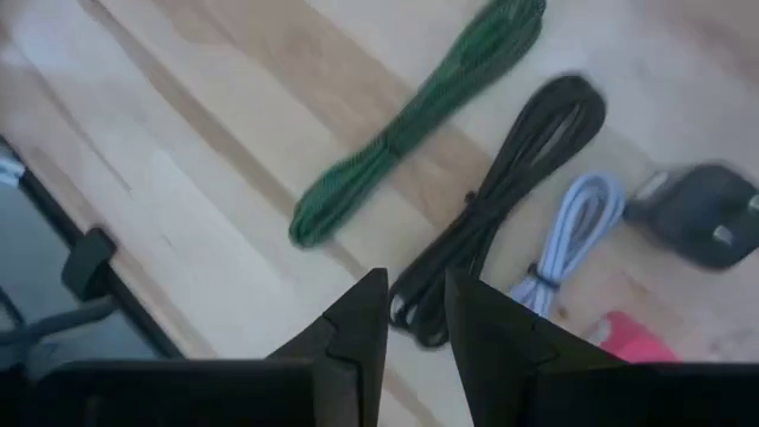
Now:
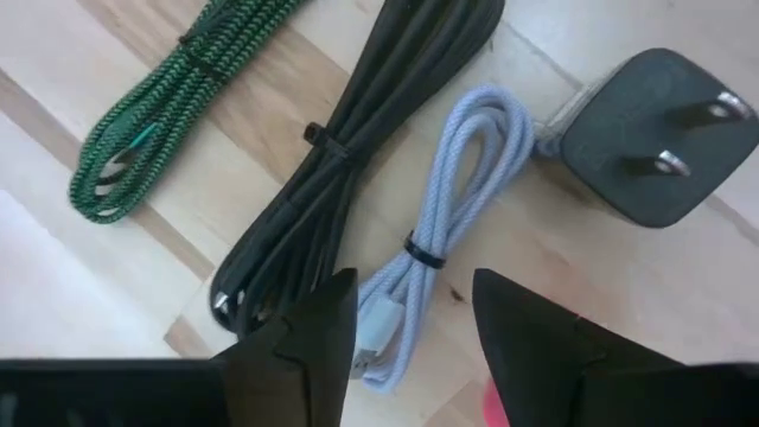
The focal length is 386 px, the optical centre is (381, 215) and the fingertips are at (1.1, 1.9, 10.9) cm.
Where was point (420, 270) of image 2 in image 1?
[543, 290]
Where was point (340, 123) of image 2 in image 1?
[488, 192]
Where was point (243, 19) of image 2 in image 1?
[423, 120]
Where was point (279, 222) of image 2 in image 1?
[442, 255]
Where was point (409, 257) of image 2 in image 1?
[536, 281]
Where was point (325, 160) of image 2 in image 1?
[476, 216]
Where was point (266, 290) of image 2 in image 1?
[431, 301]
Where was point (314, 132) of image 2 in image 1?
[472, 198]
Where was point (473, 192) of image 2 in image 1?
[579, 241]
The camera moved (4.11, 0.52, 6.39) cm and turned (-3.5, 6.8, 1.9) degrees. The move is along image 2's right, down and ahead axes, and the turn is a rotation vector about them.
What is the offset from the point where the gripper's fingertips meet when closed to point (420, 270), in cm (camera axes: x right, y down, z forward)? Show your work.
In image 1: (543, 290)
Lens distortion: small
With the camera's turn undone = (543, 290) rotated by (3.5, -6.8, -1.9) degrees = (492, 259)
Shift in x = 492 - 420 = 72 px
Pixels from centre = 492 - 381 = 111 px
Depth = (focal length * move right - pixels from centre * move ahead) / shift = (386 * 4.11 - 111 * 6.39) / 72 = (1586.46 - 709.29) / 72 = 877.17 / 72 = 12.2 cm
Right of the camera = (x - centre x) * depth / focal length = (420 - 381) * 12.2 / 386 = 1.2 cm
Down from the camera = (y - centre y) * depth / focal length = (270 - 215) * 12.2 / 386 = 1.7 cm
From the fingertips = (right, down, depth) - fingertips = (1.2, 1.7, 12.2) - (1.1, 1.9, 10.9) = (0.1, -0.2, 1.3) cm
Would closing now pinch that exact spot? maybe
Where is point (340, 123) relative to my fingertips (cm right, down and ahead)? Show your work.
In image 1: (488, 192)
Lens distortion: small
With the camera's turn undone = (488, 192) rotated by (3.5, -6.8, -1.9) degrees = (439, 166)
Shift in x = 439 - 340 = 99 px
Pixels from centre = 439 - 381 = 58 px
Depth = (focal length * move right - pixels from centre * move ahead) / shift = (386 * 4.11 - 58 * 6.39) / 99 = (1586.46 - 370.62) / 99 = 1215.84 / 99 = 12.3 cm
Right of the camera = (x - centre x) * depth / focal length = (340 - 381) * 12.3 / 386 = -1.3 cm
Down from the camera = (y - centre y) * depth / focal length = (123 - 215) * 12.3 / 386 = -2.9 cm
From the fingertips = (right, down, depth) - fingertips = (-1.3, -2.9, 12.3) - (1.1, 1.9, 10.9) = (-2.4, -4.8, 1.4) cm
Would closing now pinch that exact spot? no
